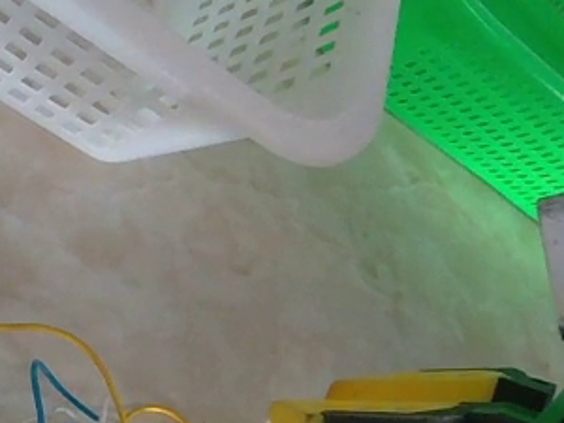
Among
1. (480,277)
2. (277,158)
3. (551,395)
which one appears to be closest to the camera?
(551,395)

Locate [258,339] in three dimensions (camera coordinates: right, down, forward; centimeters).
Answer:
(-1.0, 5.4, 30.9)

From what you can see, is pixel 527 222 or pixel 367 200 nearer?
pixel 367 200

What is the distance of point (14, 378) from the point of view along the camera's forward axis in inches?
9.08

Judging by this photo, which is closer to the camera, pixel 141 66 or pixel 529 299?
pixel 141 66

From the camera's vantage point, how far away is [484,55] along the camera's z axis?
1.151 feet

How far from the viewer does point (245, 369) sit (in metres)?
0.299

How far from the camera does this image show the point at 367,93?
0.231 meters

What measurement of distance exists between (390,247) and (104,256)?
173 mm

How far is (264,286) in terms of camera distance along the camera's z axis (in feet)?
1.056

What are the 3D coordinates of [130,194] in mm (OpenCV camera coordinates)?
(-60, -7, 290)

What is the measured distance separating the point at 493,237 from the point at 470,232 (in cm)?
2.3

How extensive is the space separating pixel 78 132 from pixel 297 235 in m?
0.126

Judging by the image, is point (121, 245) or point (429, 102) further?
point (429, 102)

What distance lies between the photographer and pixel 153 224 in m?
0.292

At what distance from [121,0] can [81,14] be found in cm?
1.3

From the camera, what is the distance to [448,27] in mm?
344

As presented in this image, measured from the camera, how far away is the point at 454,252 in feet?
1.419

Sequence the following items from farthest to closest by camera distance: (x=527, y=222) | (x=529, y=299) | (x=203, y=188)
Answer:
(x=527, y=222), (x=529, y=299), (x=203, y=188)

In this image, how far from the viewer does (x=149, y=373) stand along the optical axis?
26.7cm

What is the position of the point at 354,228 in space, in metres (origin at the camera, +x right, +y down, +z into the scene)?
(0.036, 0.009, 0.379)

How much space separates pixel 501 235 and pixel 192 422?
271mm

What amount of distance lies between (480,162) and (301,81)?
229 mm
